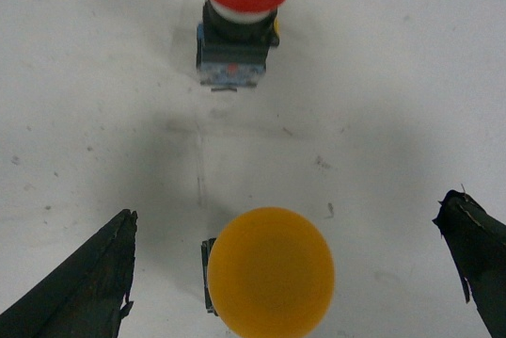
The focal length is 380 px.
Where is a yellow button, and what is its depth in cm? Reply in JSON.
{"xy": [272, 275], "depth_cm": 10.8}
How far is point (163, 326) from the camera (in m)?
0.169
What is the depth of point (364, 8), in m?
0.250
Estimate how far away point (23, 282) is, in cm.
16.8
